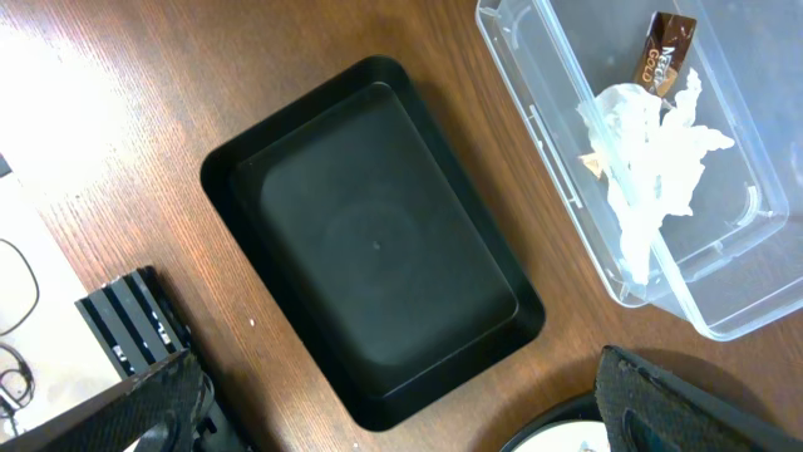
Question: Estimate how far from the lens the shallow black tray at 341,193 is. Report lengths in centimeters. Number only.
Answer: 36.4

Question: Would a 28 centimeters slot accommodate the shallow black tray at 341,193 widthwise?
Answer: yes

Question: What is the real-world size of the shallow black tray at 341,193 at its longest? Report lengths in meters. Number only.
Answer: 0.280

